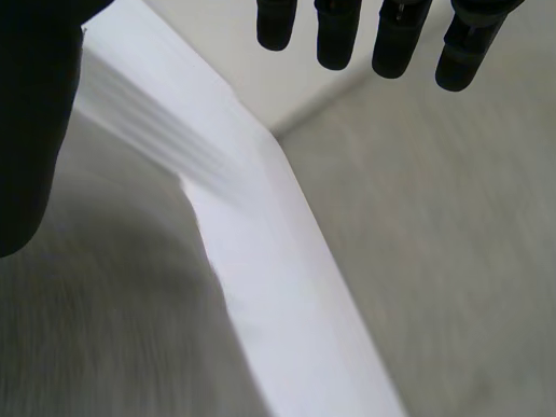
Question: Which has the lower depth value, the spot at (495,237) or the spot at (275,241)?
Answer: spot at (275,241)

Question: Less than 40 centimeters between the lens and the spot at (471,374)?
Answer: No.

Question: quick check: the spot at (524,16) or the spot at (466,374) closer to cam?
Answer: spot at (466,374)

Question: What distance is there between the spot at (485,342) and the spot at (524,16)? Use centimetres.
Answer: 54.0

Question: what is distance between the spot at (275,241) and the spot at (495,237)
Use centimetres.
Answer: 33.9

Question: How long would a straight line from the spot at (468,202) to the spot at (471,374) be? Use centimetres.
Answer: 25.2

